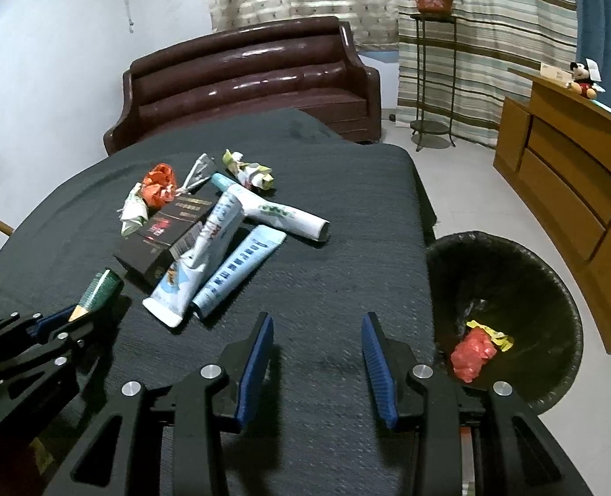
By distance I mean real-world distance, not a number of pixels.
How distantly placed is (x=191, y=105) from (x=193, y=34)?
0.837 m

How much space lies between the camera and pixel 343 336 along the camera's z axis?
0.132 metres

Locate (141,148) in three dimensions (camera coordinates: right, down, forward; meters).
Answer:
(-0.392, -0.238, 0.536)

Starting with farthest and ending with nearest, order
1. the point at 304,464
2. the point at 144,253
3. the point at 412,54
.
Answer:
the point at 412,54 > the point at 144,253 > the point at 304,464

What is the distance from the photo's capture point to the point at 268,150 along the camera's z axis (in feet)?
1.079

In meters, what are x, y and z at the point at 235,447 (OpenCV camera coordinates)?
(-0.032, 0.088, 0.095)

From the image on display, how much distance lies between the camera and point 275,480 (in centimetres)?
8.2

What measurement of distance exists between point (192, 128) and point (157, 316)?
1.806 ft

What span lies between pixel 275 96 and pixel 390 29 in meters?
1.078

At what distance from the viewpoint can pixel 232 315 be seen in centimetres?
15.2

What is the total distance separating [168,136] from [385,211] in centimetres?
57.3

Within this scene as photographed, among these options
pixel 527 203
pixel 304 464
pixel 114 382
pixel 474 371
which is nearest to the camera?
pixel 304 464

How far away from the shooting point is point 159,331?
14.8cm

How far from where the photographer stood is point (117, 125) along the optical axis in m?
1.412

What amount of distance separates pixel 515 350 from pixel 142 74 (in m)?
2.554

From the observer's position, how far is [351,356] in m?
0.123

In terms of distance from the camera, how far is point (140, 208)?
0.227 metres

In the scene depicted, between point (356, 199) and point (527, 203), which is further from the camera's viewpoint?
point (527, 203)

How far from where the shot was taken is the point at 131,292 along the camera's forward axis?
0.177 meters

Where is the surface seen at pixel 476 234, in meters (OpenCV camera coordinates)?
(0.223, -0.018, 0.308)

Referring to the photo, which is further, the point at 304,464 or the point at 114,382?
the point at 114,382

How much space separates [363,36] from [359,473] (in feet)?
7.886

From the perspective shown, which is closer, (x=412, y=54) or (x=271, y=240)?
(x=271, y=240)
